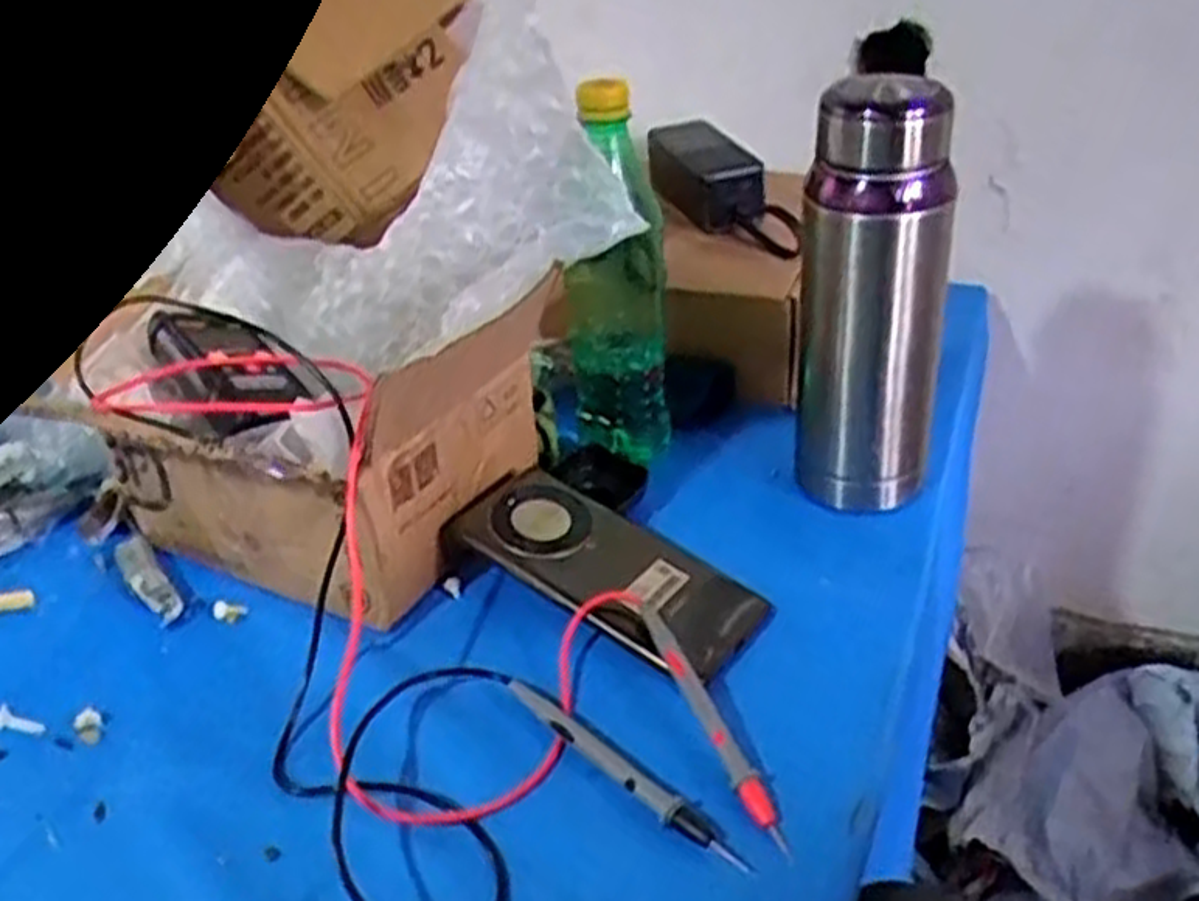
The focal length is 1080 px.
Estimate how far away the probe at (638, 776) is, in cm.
48.5
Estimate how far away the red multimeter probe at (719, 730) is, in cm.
49.7
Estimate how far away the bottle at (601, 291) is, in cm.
67.2
